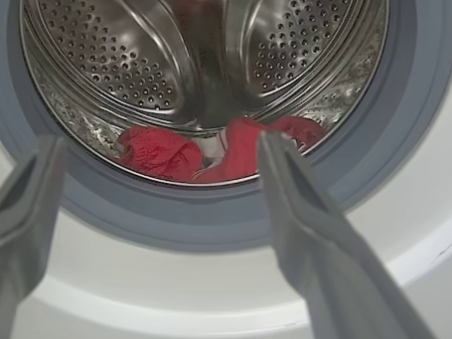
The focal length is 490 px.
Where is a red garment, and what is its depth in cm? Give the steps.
Location: (159, 154)
Opposite edges: (118, 142), (202, 163)
Span in the image = sqrt((202 - 118)**2 + (163 - 142)**2) = 87 px
True span ~ 10.6 cm
Depth = focal length * true span / span in the image = 490 * 10.6 / 87 = 59.7 cm
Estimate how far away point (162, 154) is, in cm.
57.1
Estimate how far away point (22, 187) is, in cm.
9.5
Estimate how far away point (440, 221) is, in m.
0.399
